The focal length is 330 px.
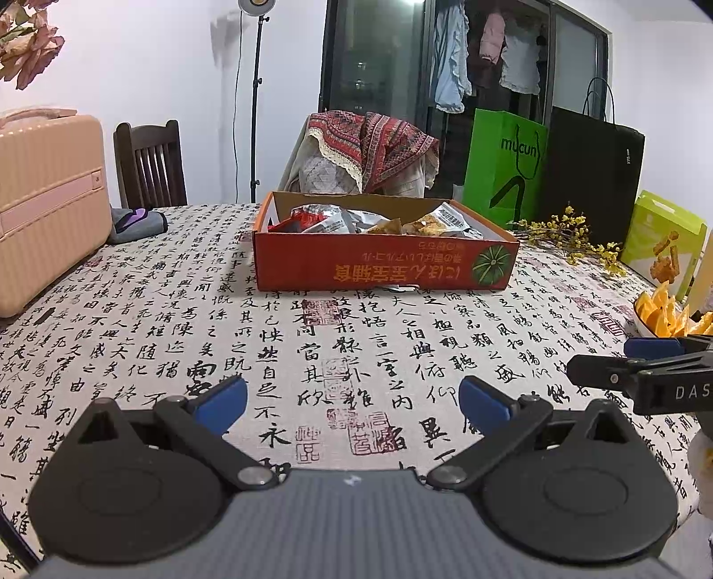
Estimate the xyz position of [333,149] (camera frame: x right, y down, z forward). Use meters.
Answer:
(-0.080, -0.557, 1.175)

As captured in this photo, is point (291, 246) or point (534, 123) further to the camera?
point (534, 123)

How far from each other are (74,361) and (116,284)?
6.27 inches

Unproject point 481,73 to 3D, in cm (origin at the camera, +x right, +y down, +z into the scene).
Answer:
(126.7, -224.3, 262.0)

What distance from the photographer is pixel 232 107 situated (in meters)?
1.52

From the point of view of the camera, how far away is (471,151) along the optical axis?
68.2 cm

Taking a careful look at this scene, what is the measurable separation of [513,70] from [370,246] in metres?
3.18

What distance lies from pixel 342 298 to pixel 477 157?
0.52m

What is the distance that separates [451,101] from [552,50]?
996mm

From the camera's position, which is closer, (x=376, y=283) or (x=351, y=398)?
(x=351, y=398)

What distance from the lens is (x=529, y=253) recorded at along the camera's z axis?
586 mm

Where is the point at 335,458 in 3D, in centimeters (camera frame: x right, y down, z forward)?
(-1.2, 10.2, 19.1)

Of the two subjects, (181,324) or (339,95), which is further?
(339,95)

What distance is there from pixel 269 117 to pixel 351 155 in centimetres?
77.6

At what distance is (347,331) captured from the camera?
0.32 meters

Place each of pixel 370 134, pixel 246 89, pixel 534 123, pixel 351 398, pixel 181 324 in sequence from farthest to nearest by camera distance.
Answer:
pixel 246 89 > pixel 370 134 > pixel 534 123 > pixel 181 324 > pixel 351 398

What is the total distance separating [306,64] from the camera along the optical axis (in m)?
1.58

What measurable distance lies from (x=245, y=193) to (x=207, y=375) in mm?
1719

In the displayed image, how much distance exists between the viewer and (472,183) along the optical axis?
701 millimetres

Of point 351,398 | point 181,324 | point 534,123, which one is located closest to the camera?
point 351,398

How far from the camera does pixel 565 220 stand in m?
0.56

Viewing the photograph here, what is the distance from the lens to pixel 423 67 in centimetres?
174.2

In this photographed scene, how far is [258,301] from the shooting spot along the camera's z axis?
1.154ft
